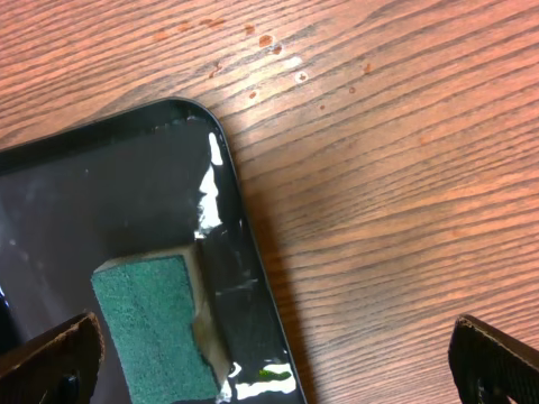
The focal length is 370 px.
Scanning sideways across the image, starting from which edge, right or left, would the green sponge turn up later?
Right.
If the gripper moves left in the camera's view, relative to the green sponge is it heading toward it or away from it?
Toward it.
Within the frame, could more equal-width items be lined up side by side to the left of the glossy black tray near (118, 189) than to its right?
No.
